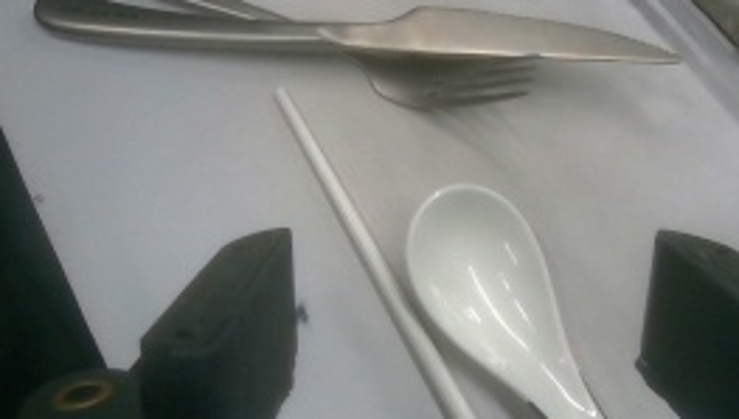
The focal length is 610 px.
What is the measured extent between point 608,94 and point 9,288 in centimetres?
23.4

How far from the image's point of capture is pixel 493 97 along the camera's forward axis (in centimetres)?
20.4

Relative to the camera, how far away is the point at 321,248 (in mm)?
200

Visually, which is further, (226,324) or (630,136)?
(630,136)

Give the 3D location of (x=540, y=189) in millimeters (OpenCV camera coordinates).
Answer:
(61, -7, 213)

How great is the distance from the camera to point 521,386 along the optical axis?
17.3 cm

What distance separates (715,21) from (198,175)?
21.3 cm

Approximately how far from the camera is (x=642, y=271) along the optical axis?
202mm

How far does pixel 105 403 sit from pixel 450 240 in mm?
132

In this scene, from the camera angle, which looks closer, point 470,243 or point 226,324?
point 226,324

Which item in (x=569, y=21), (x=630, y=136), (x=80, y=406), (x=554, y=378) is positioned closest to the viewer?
(x=80, y=406)

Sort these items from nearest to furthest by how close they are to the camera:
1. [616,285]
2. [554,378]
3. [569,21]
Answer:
[554,378], [616,285], [569,21]

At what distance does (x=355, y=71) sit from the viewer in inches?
9.05

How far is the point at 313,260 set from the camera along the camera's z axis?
19.9 centimetres

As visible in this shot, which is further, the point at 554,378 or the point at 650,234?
the point at 650,234

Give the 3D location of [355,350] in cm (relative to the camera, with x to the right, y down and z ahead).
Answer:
(-0.4, 4.3, 18.8)

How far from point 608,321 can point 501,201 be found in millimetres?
55

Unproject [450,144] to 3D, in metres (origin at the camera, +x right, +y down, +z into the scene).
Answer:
(0.030, -0.023, 0.219)

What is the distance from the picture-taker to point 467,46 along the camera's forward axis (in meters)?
0.22

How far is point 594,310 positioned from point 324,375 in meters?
0.09

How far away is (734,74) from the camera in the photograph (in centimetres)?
23.8

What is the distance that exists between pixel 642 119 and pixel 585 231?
0.06 meters

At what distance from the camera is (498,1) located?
9.77 inches
